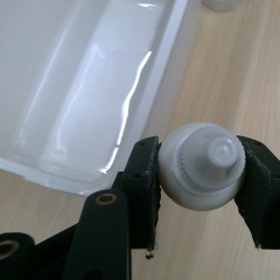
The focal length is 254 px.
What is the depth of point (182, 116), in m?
0.27
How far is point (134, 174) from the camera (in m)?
0.08
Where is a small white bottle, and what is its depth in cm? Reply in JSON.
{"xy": [202, 165], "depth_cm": 7.8}
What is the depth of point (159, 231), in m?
0.25
